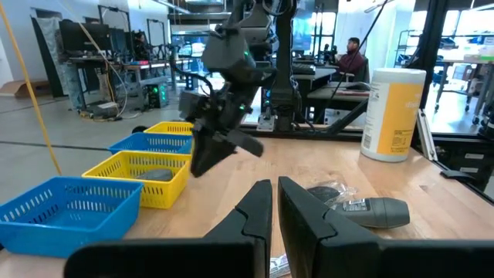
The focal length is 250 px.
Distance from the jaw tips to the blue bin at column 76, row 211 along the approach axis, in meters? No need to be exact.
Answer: about 0.23 meters
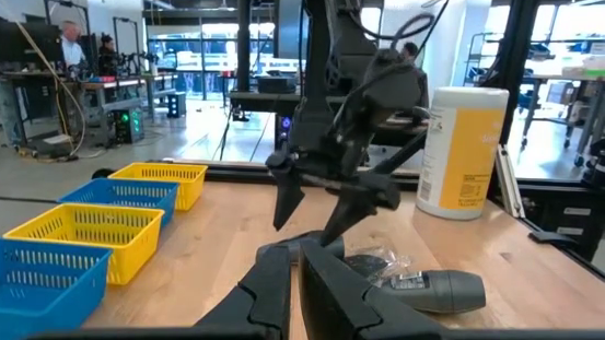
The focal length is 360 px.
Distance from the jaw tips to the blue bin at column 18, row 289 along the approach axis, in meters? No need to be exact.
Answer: about 0.23 meters
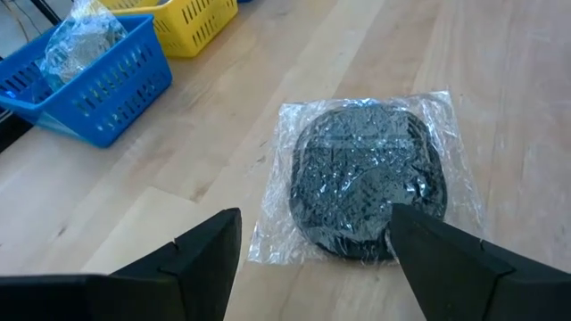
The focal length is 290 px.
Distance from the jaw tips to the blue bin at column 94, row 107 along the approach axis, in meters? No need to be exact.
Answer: about 0.11 meters
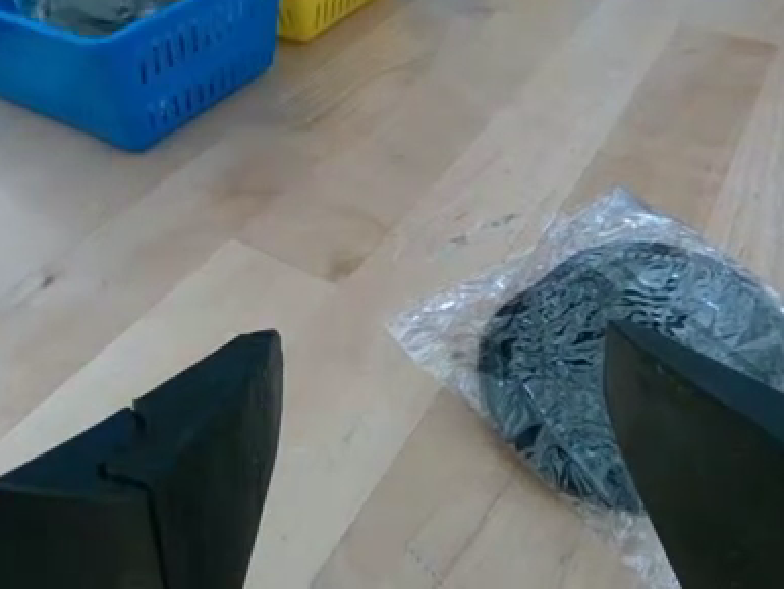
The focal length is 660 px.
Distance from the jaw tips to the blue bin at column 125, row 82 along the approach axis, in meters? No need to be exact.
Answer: about 0.15 meters
